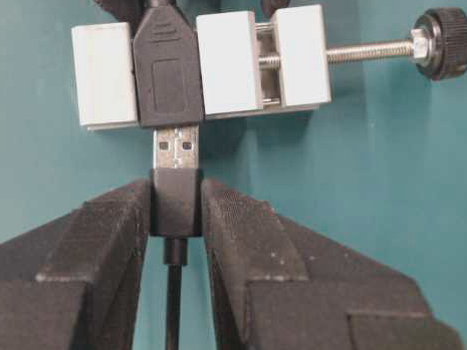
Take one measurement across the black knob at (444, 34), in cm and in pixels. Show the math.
Physical size ≈ 1.9 cm
Edge pixels: (443, 8), (446, 78)
Size in the image = √((446 - 443)² + (78 - 8)²) = 70 px
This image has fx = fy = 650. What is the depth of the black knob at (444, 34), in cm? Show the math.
Distance = focal length × physical size / size in the image = 650 × 1.9 / 70 = 17.6 cm
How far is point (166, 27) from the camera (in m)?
0.18
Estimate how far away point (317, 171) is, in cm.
19.9
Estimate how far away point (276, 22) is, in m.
0.18
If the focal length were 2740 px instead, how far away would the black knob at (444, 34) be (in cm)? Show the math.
Distance = focal length × physical size / size in the image = 2740 × 1.9 / 70 = 74.4 cm
